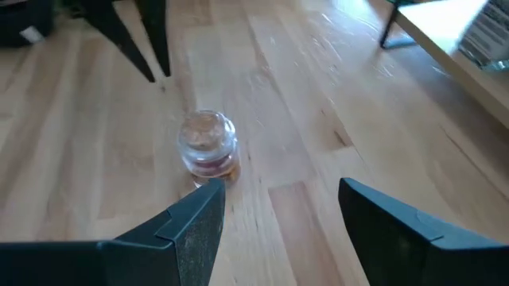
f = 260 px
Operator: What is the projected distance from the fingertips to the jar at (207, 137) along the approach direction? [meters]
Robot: Still 0.060m.
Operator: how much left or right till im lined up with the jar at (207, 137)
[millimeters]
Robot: Probably 43mm left.
